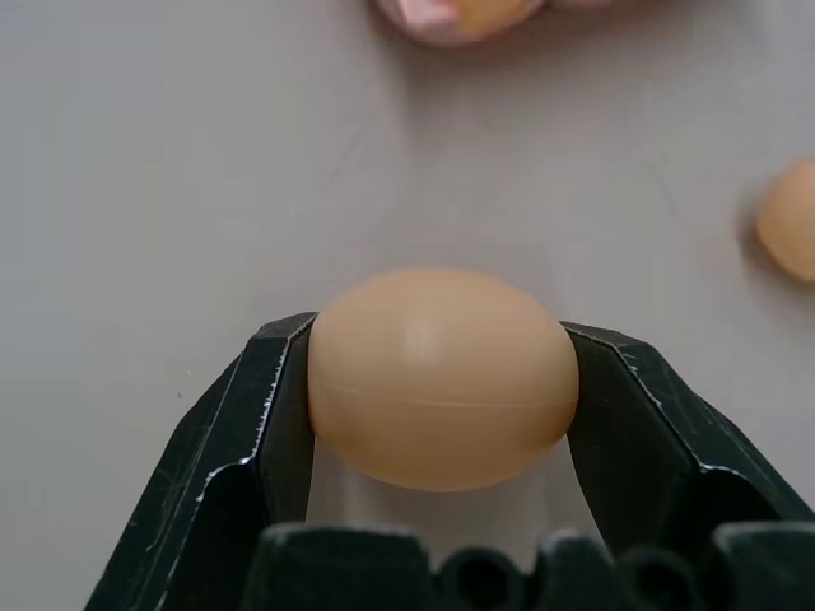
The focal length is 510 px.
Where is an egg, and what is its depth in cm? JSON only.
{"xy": [442, 372], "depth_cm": 7.4}
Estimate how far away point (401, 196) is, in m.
0.124
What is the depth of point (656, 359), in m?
0.073
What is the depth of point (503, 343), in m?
0.077
